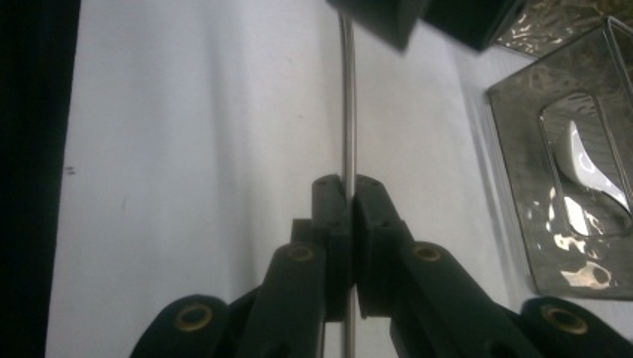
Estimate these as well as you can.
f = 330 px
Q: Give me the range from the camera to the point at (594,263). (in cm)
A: 17.6 cm
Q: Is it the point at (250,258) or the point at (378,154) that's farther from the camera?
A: the point at (378,154)
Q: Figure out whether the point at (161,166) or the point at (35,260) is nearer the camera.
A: the point at (35,260)
